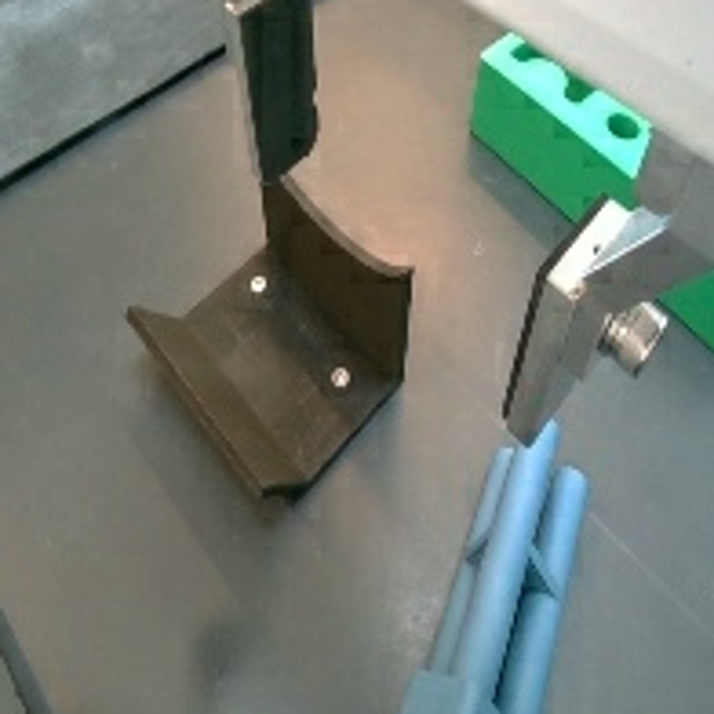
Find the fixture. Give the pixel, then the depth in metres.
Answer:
[278, 362], 0.341 metres

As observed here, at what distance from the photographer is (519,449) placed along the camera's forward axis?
10.74 inches

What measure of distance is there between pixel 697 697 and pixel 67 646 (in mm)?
303

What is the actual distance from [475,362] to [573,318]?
0.241 m

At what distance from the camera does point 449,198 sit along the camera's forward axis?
41.7cm

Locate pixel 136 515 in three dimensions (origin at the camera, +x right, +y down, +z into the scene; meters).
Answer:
(-0.118, 0.064, 0.304)

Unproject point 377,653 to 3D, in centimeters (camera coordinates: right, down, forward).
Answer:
(1.0, 10.8, 27.2)

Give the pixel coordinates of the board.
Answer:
[624,183]

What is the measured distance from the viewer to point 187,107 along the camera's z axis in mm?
465

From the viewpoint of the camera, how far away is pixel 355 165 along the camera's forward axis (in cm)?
43.3

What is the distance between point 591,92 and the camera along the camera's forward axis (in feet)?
1.374

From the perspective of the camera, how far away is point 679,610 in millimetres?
281

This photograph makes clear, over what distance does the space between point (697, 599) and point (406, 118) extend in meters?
0.325

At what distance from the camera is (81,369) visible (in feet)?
1.138

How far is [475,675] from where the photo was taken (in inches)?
8.53

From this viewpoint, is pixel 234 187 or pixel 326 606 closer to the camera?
pixel 326 606

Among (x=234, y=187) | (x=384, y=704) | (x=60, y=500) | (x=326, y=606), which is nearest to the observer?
(x=384, y=704)

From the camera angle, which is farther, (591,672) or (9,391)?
(9,391)

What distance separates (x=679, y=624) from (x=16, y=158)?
480mm
